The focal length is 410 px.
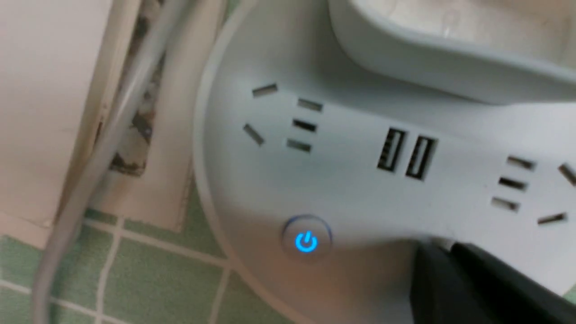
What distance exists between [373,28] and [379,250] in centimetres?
7.9

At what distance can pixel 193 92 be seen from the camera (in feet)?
0.489

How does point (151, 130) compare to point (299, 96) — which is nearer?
point (299, 96)

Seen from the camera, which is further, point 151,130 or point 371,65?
point 151,130

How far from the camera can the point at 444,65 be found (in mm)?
79

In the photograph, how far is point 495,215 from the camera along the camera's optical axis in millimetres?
123

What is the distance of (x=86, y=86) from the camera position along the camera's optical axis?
121mm

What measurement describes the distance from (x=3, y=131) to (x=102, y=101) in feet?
0.102

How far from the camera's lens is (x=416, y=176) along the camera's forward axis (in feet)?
0.402

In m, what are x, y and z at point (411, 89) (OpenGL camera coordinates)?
(0.033, 0.023, -0.118)

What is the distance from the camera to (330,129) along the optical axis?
122 millimetres

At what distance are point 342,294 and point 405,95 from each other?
66 millimetres

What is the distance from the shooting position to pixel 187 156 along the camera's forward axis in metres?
0.154

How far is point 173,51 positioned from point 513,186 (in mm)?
121

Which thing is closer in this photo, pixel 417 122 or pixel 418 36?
pixel 418 36

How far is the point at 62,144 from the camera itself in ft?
0.407

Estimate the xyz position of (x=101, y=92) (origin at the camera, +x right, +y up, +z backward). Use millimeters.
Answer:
(-60, 24, -125)

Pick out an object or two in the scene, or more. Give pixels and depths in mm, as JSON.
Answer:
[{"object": "lit button", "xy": [307, 241], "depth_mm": 128}]
